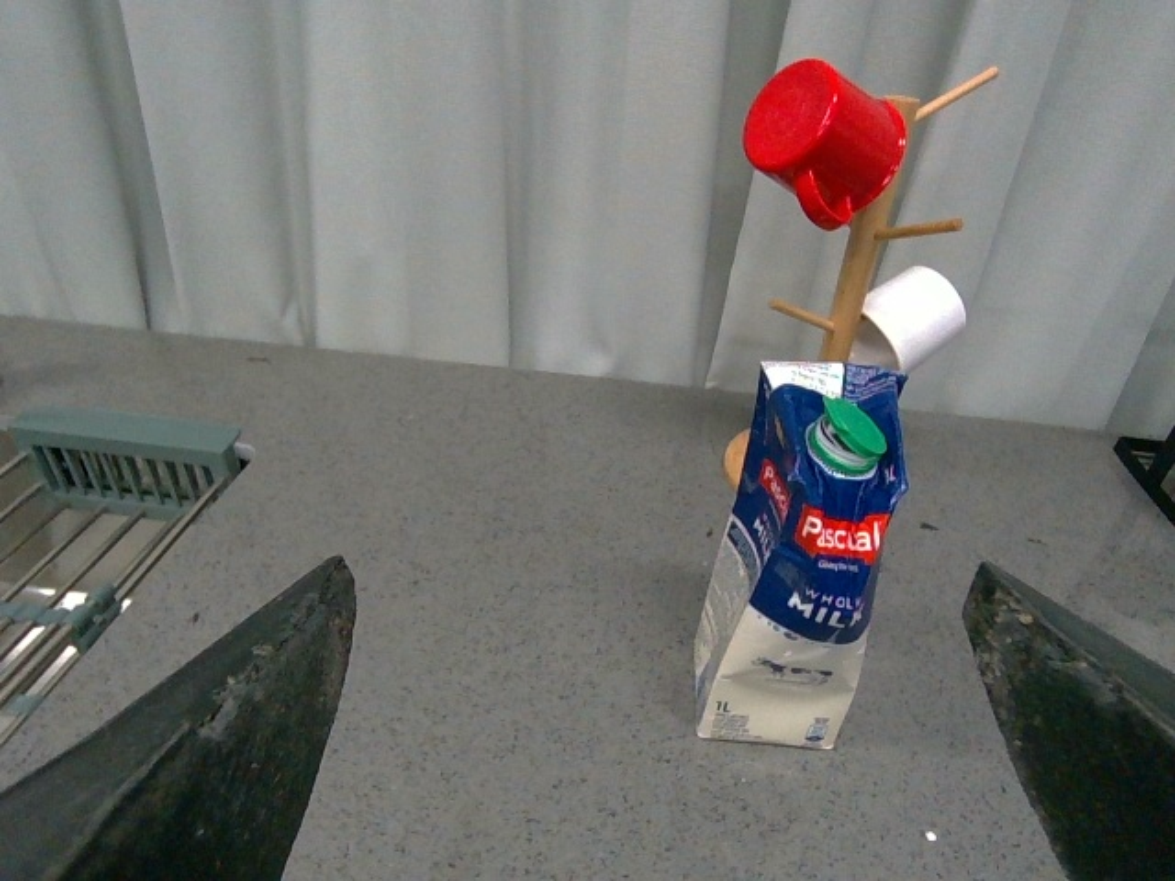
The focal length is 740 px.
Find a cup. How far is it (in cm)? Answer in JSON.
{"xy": [911, 316], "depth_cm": 51.5}
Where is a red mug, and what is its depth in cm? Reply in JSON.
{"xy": [827, 138], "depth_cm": 40.1}
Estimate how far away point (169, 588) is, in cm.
46.9
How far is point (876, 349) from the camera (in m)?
0.539
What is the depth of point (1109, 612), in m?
0.502
